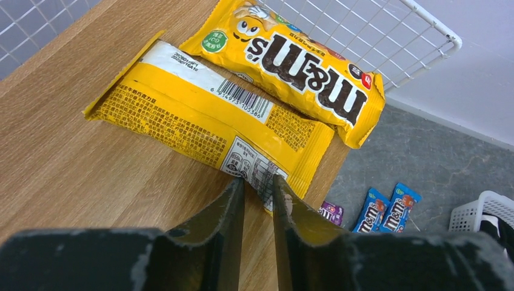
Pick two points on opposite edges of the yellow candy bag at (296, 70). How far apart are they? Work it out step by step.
Actual size ≈ 13.3 cm
Edge pixels: (207, 19), (378, 118)
Apparent size = √((378 - 207)² + (118 - 19)²) = 198 px
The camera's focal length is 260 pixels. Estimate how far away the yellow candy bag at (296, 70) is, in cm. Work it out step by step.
Depth = focal length × actual size / apparent size = 260 × 13.3 / 198 = 17.5 cm
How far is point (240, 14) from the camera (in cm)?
16.7
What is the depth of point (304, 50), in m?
0.164
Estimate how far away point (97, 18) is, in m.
0.163
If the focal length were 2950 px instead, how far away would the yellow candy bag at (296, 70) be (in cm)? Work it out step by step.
Depth = focal length × actual size / apparent size = 2950 × 13.3 / 198 = 198.2 cm
